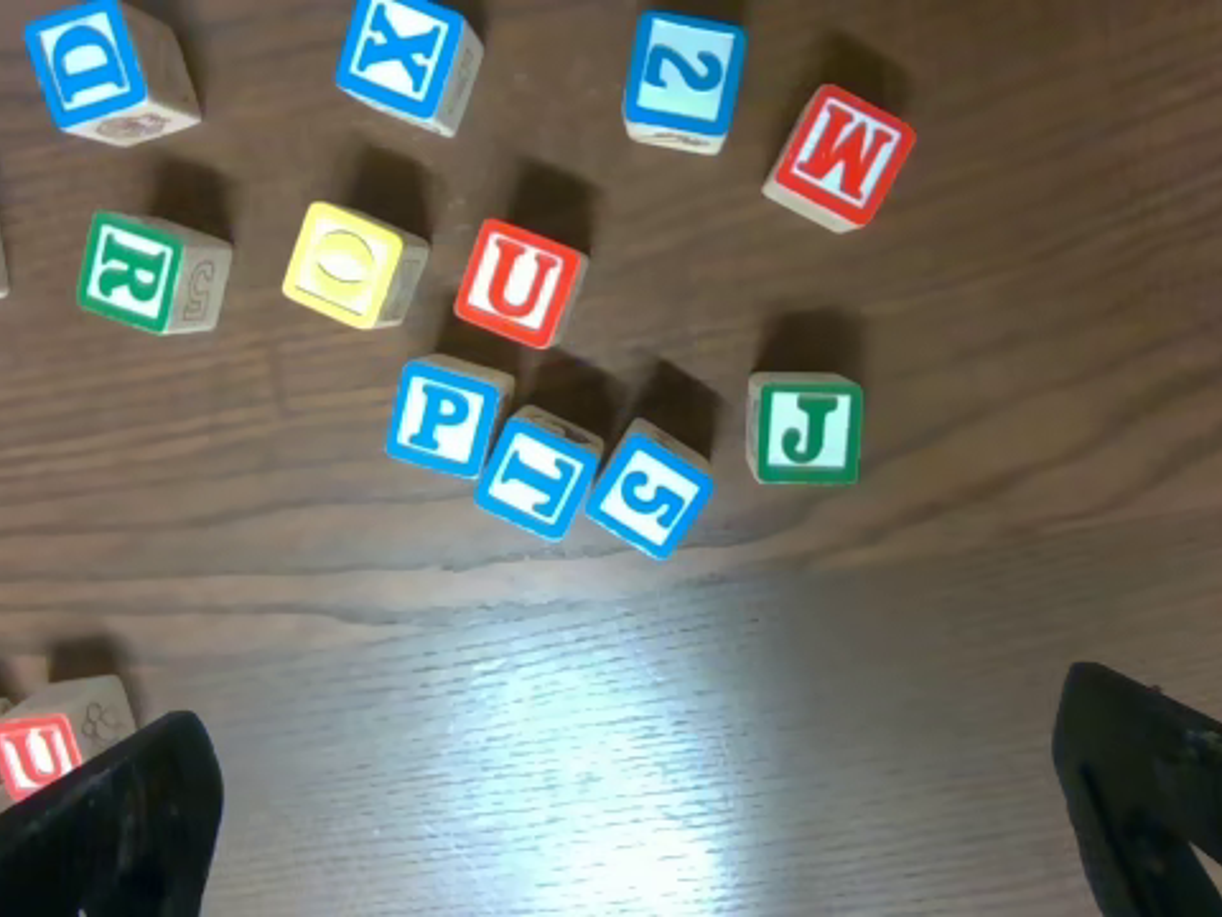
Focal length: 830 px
Give your best guess for how wide the blue block at [653, 492] is.
Options: 1.4 cm | 6.5 cm | 3.0 cm
3.0 cm

Judging by the image, how wide do you think the green cube at [805, 406] is?
Options: 3.3 cm | 1.9 cm | 1.1 cm
3.3 cm

how wide the yellow block at [347, 253] is in cm?
3.1 cm

what is distance of the yellow block at [347, 253] to the camera
Options: 14.5 cm | 40.3 cm | 24.2 cm | 67.2 cm
24.2 cm

Find the distance between the blue block at [653, 492] and the green cube at [805, 406].
Options: 2.9 cm | 5.2 cm
5.2 cm

